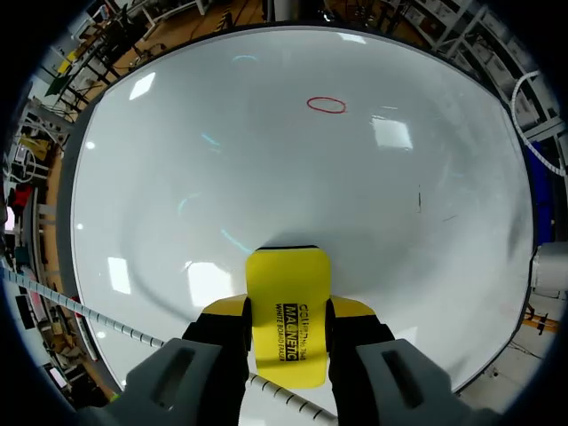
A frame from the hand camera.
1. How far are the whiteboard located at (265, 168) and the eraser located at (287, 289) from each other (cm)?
~9cm.
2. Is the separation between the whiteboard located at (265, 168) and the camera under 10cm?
No.
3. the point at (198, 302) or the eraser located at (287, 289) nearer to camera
The eraser located at (287, 289).
